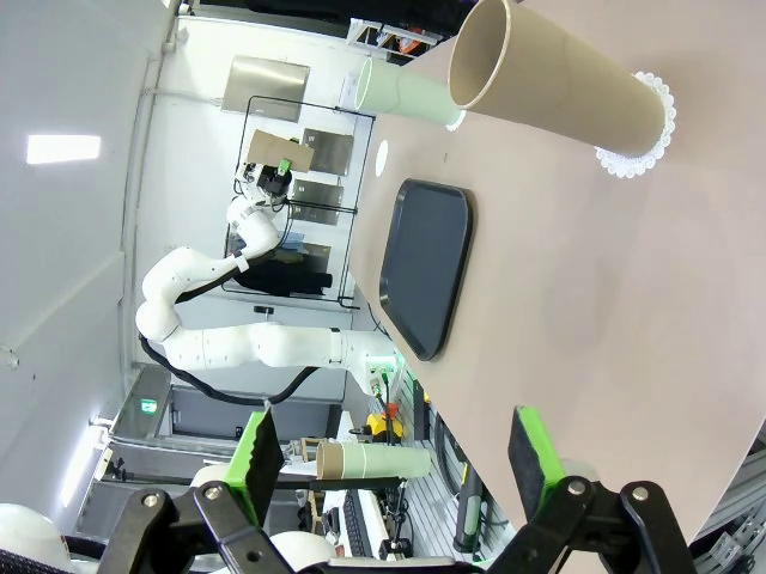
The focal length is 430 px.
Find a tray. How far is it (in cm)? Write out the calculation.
Location: (425, 267)
Edges: (409, 344), (440, 185)
Size in pixels = √((440 − 409)² + (344 − 185)²) = 162 px
Physical size ≈ 26.6 cm
Distance = focal length × physical size / size in pixels = 430 × 26.6 / 162 = 70.6 cm
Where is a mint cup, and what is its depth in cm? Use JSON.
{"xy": [407, 95], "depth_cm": 59.8}
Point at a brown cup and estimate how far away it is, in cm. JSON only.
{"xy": [557, 90], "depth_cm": 23.6}
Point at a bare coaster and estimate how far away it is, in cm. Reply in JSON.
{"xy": [381, 157], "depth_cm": 107.6}
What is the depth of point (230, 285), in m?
4.394
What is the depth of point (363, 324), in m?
4.299
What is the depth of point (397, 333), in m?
0.801
